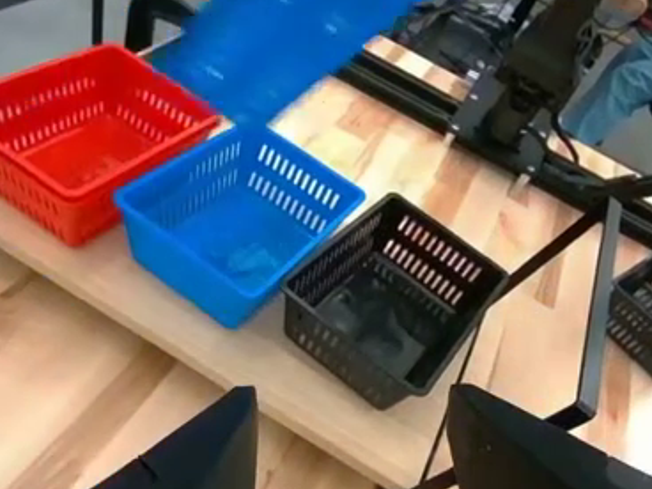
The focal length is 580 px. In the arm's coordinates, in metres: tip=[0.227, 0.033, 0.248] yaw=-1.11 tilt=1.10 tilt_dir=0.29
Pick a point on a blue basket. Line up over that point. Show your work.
Blue basket: pixel (238, 218)
Where the gripper would land: below the image
Gap right in the image ~ 0.006 m
Gap up in the image ~ 0.302 m
Image right, in the arm's axes = (cos(yaw), sin(yaw)) = (cos(-1.11), sin(-1.11)) = (0.445, -0.896)
Image up, in the arm's axes = (-sin(yaw), cos(yaw)) = (0.896, 0.445)
Move = gap right * image right + gap up * image up = 0.006 * (0.445, -0.896) + 0.302 * (0.896, 0.445) = (0.273, 0.129) m
Goal = tip + move = (0.227, 0.033) + (0.273, 0.129) = (0.500, 0.162) m
Length of the move = sqrt(0.273**2 + 0.129**2) = 0.302 m
Already lined up (within 0.02 m)? 0.302 >= 0.02, so no
